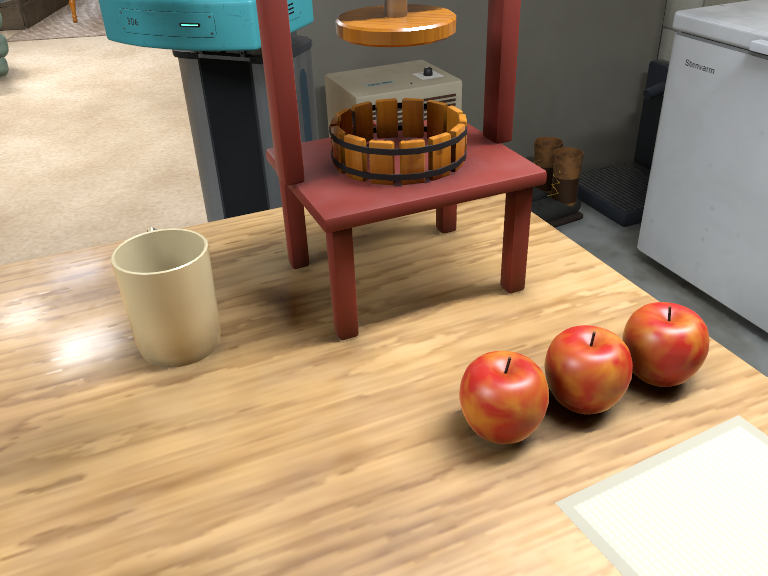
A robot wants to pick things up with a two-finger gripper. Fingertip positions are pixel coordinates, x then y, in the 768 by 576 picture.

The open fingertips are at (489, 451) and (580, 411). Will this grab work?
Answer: No

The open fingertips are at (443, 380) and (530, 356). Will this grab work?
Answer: No

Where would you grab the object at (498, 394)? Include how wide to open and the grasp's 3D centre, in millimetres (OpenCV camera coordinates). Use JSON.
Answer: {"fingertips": [[449, 387], [560, 398]], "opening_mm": 90, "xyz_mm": [98, 86, 588]}

